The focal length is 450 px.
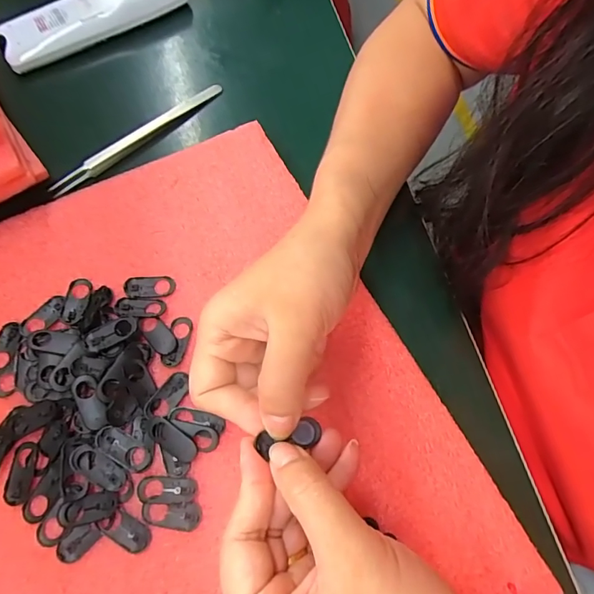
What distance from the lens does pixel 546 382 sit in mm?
224

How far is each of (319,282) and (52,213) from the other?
216 millimetres

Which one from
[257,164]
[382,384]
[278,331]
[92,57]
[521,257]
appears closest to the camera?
[278,331]

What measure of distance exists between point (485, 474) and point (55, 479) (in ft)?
0.77

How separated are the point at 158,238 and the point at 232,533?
19.5cm

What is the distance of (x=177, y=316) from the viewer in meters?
0.28

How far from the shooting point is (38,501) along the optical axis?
0.24 metres

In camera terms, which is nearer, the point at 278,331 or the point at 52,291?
the point at 278,331

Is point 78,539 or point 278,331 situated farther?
point 78,539

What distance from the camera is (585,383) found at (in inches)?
7.88

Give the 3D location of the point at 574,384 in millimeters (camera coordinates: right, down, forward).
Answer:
(127, 40, 206)

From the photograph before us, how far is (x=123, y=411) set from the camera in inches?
9.99

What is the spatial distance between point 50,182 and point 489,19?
30.0 centimetres

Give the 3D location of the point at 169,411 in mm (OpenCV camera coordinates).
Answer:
(-73, 66, 257)

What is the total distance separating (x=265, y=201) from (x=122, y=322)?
0.12 meters

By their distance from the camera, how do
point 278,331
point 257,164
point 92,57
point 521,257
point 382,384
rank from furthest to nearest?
point 92,57
point 257,164
point 382,384
point 521,257
point 278,331

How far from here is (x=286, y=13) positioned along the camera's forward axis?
1.358 feet

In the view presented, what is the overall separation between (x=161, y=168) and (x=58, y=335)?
0.14 metres

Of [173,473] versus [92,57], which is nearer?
[173,473]

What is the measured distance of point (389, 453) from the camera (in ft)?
0.82

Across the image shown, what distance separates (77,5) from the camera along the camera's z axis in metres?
0.38

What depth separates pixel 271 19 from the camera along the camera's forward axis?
1.354 ft

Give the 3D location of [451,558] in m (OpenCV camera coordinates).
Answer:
(0.079, 0.134, 0.231)
